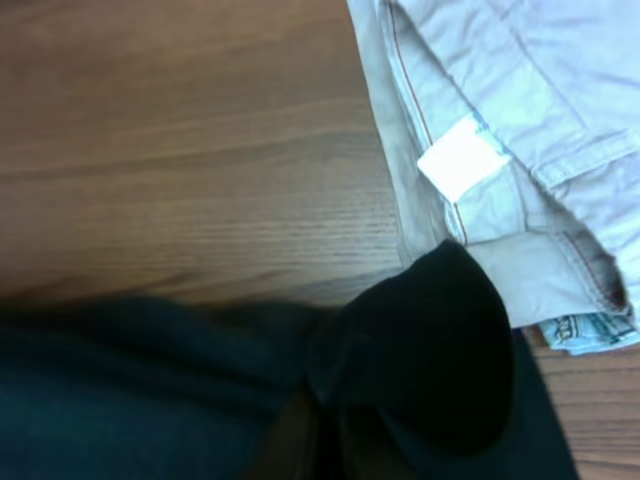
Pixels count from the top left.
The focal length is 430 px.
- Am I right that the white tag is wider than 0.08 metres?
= Nope
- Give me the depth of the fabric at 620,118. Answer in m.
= 0.207
